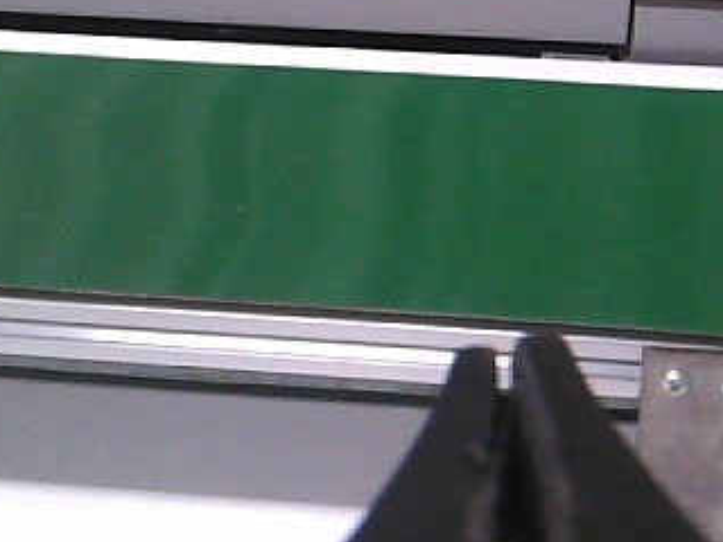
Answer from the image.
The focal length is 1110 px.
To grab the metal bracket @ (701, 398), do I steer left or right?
right
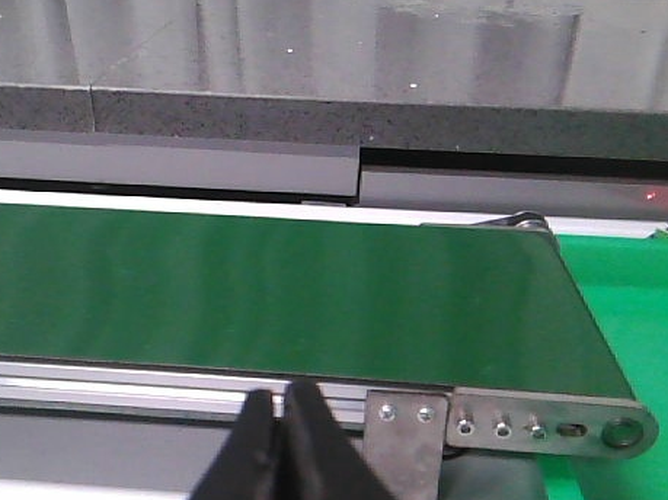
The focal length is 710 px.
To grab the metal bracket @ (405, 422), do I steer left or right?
right
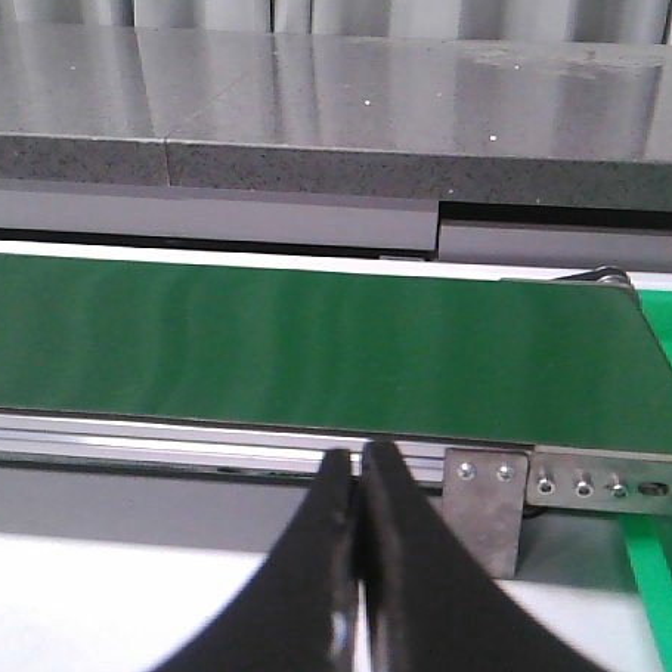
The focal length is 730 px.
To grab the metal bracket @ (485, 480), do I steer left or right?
right
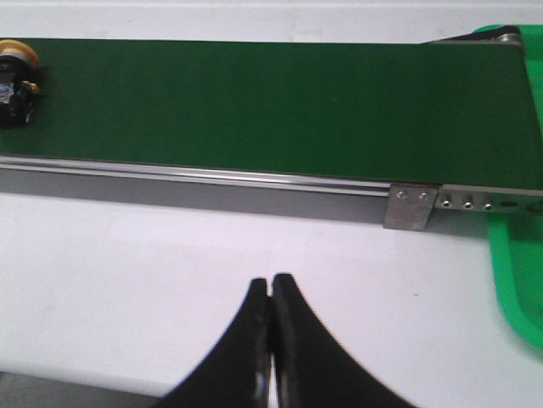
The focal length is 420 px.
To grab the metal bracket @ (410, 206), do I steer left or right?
right
